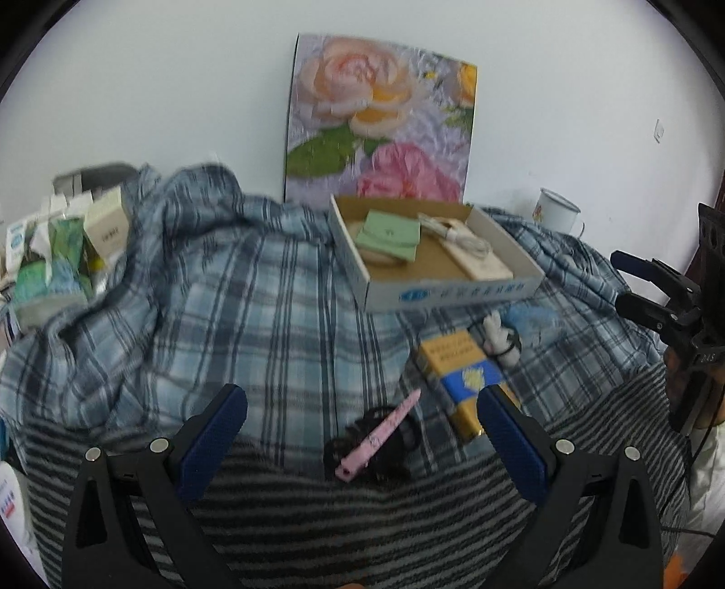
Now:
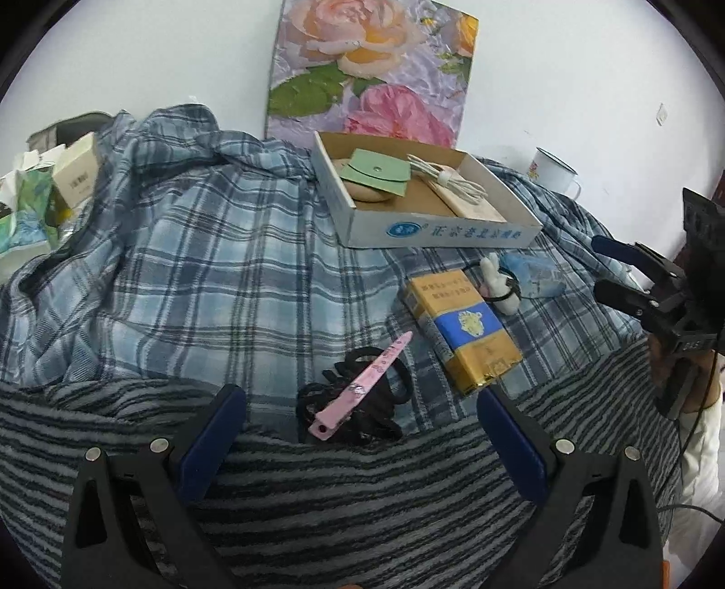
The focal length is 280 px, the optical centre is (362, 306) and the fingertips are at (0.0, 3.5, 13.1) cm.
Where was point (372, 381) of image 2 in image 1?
[387, 432]
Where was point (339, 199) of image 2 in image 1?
[355, 269]
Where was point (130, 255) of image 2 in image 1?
[166, 314]
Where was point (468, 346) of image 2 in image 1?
[470, 400]
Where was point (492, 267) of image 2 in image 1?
[494, 326]
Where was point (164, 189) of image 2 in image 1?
[193, 250]
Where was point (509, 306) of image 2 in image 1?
[510, 359]
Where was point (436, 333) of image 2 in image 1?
[442, 390]
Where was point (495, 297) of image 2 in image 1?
[496, 354]
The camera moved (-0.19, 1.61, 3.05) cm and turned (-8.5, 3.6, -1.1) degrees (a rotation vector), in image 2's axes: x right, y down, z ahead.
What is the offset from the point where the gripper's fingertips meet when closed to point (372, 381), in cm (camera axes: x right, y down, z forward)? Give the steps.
Same point in image 1: (387, 432)
Lens distortion: small
Without the rotation = (387, 432) rotated by (8.5, -3.6, 1.1) degrees = (367, 385)
Disparity in x = 367 - 372 = -5 px, too small to triangulate
Estimated depth ≈ 13.1 cm
Right of the camera = (x - centre x) · depth / focal length = (372 - 362) · 13.1 / 280 = 0.5 cm
Down from the camera = (y - centre y) · depth / focal length = (381 - 306) · 13.1 / 280 = 3.5 cm
Offset = (right, down, depth) - fingertips = (0.5, 3.5, 13.1) - (0.0, 3.5, 13.1) = (0.5, 0.0, 0.0) cm
If I closed now, would that point be between the fingertips? yes
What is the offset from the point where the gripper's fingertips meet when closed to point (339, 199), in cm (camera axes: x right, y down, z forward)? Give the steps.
Same point in image 1: (355, 269)
Lens distortion: too large to triangulate
Estimated depth ≈ 21.5 cm
Right of the camera ≈ -1.9 cm
Down from the camera ≈ -8.7 cm
Offset = (right, down, depth) - fingertips = (-1.9, -8.7, 21.5) - (0.0, 3.5, 13.1) = (-1.9, -12.2, 8.4) cm
If I closed now, would that point be between the fingertips? no
